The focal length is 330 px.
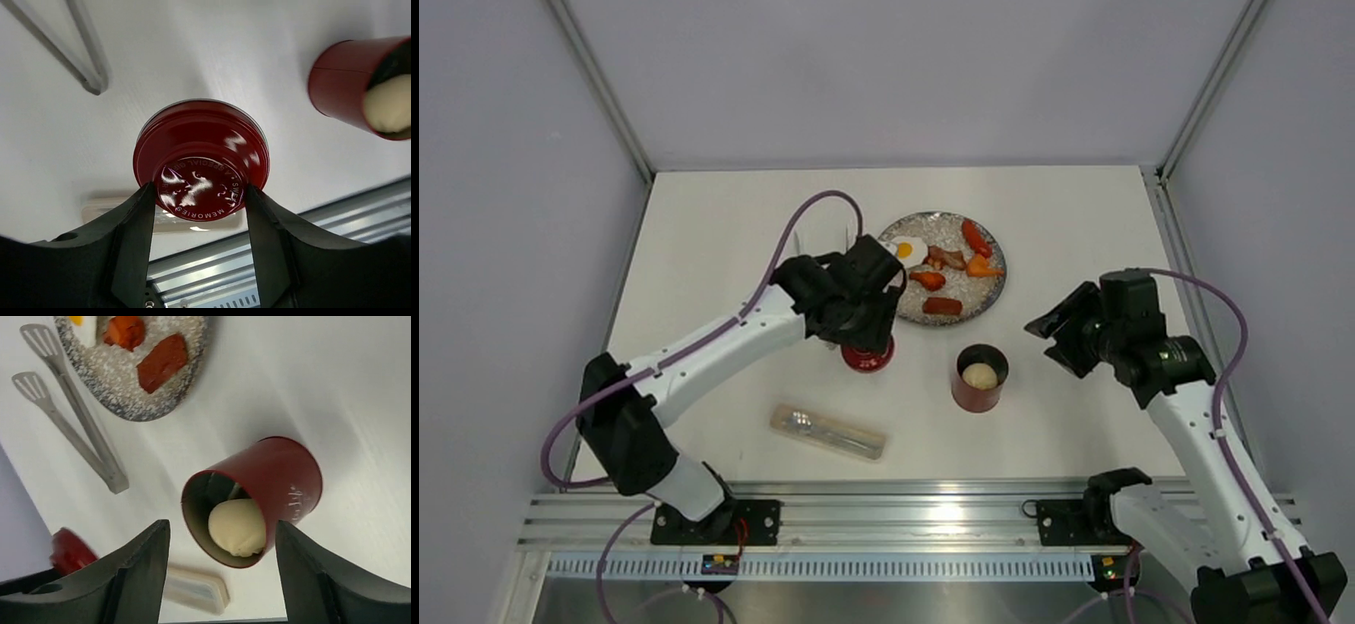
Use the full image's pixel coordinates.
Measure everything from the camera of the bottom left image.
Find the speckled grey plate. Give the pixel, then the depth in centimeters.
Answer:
(164,316), 34.1 centimeters

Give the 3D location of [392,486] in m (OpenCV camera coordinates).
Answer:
(0.150, 0.013, 0.251)

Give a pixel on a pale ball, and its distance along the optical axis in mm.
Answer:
[237,526], 249 mm

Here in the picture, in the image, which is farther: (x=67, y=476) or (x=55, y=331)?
(x=67, y=476)

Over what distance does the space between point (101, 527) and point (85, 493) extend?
7.1cm

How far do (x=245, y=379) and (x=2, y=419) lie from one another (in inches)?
26.71

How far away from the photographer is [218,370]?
32.8 centimetres

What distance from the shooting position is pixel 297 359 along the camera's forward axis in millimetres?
271

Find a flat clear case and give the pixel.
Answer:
(197,587)

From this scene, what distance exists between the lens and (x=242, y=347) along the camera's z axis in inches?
11.86

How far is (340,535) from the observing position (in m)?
0.29

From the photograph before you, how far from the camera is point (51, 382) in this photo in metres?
0.56

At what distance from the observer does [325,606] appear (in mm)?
76

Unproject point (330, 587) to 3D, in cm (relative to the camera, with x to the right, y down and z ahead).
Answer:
(3.0, 2.8, 7.4)

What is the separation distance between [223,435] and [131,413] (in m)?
0.13

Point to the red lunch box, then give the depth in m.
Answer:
[289,478], 0.256 m

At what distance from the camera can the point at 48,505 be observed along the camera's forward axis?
2.513ft

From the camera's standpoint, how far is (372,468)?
0.26 meters

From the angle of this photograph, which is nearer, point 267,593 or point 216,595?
point 267,593

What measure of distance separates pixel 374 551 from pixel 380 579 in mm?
230

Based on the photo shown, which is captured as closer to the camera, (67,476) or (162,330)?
(162,330)
